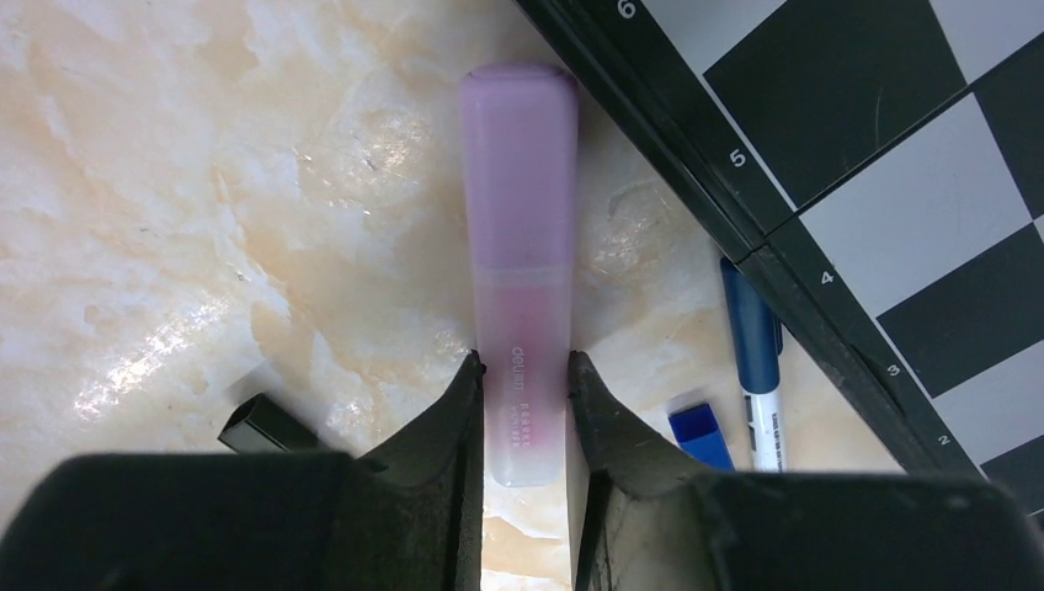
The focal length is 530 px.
distance camera to the blue cap @ (693, 424): 160 mm
the pink highlighter @ (516, 97) width estimate: 22 mm
direct distance the pink highlighter @ (516, 97)–the blue cap @ (693, 424): 110 mm
viewer distance to the pink highlighter @ (516, 97): 98 mm
